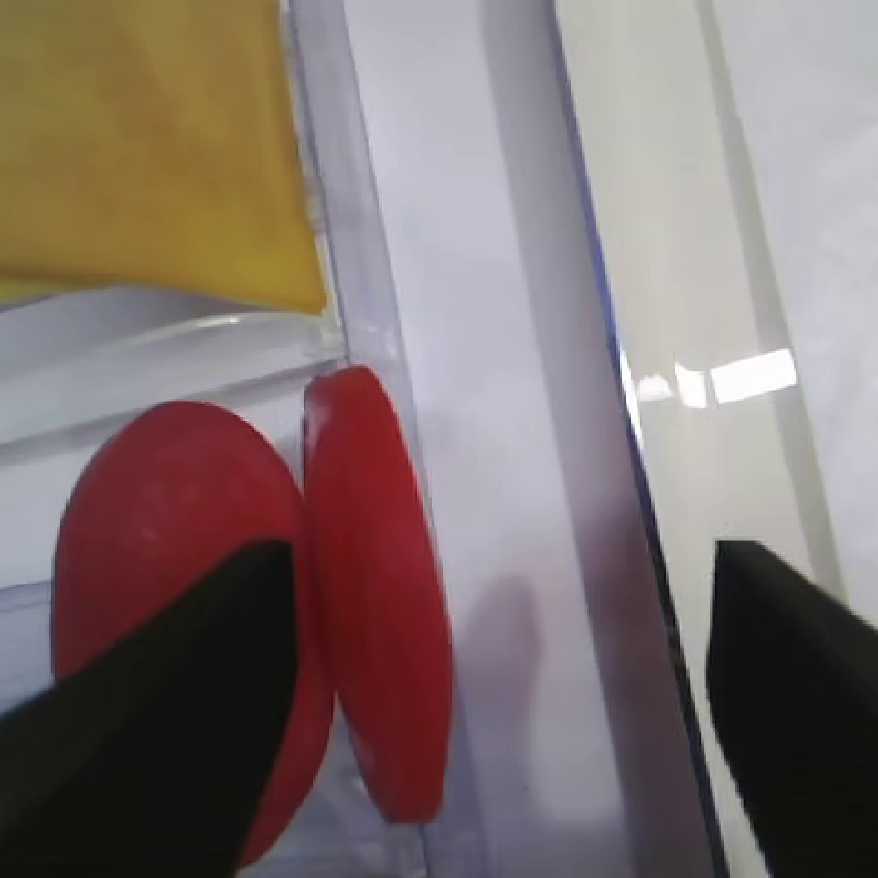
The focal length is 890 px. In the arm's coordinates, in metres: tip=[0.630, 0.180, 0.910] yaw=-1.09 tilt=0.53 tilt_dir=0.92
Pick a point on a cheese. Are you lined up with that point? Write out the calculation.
Cheese: at (97, 149)
Where the gripper would land: (591, 557)
Gap right in the picture ≈ -0.082 m
Gap up in the picture ≈ 0.079 m
Picture right, in the arm's axes = (cos(yaw), sin(yaw)) = (cos(-1.09), sin(-1.09)) = (0.462, -0.887)
Picture up, in the arm's axes = (-sin(yaw), cos(yaw)) = (0.887, 0.462)
Move = gap right · picture right + gap up · picture up = -0.082 · (0.462, -0.887) + 0.079 · (0.887, 0.462) = (0.032, 0.109) m
Target = tip + move = (0.630, 0.180) + (0.032, 0.109) = (0.662, 0.289) m
Distance to move = √(0.032² + 0.109²) = 0.114 m
Lined up (within 0.02 m)? 0.114 ≥ 0.02, so no
